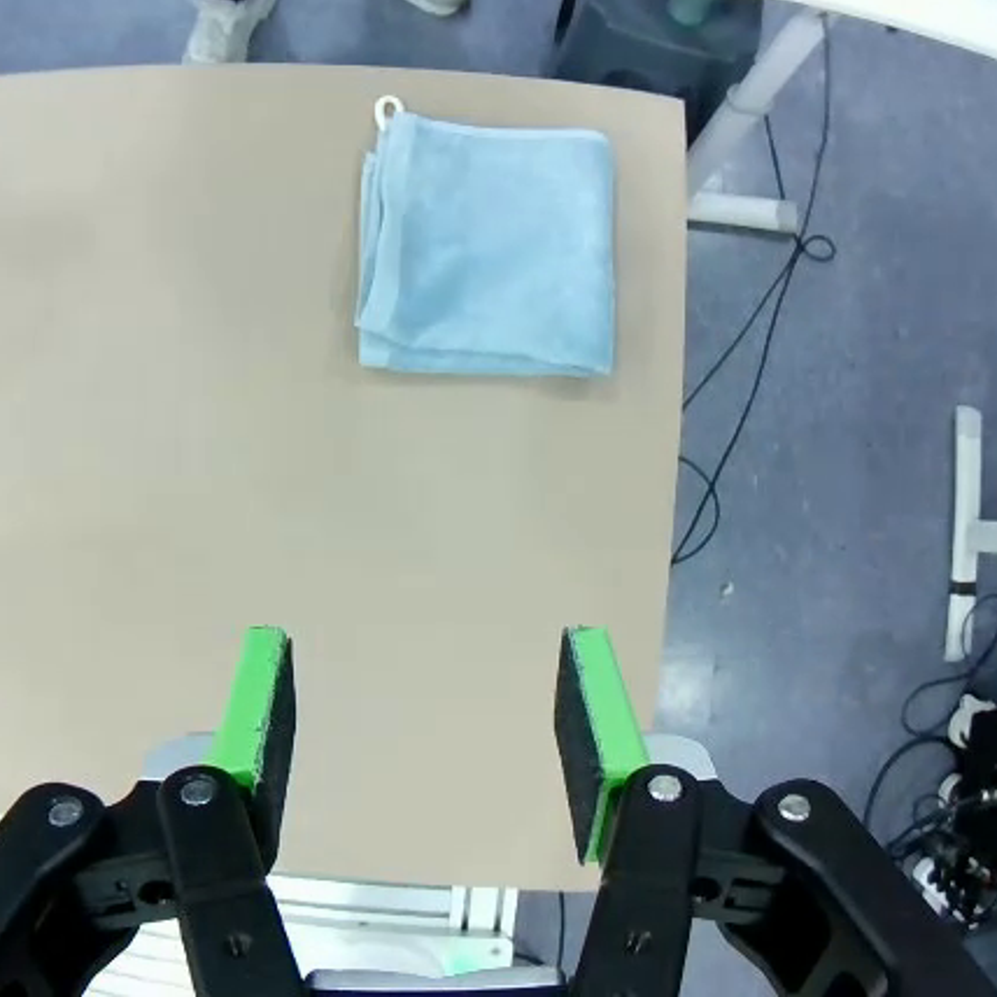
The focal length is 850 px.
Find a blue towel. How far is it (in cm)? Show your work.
Position in the image: (488, 273)
Edge pixels: (361, 240), (610, 248)
Size in the image = √((610 - 361)² + (248 - 240)²) = 249 px
Actual size ≈ 17.2 cm
Depth = focal length × actual size / size in the image = 850 × 17.2 / 249 = 58.7 cm
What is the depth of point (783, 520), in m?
1.444
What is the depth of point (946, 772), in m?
1.401
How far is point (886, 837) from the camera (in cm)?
140.0
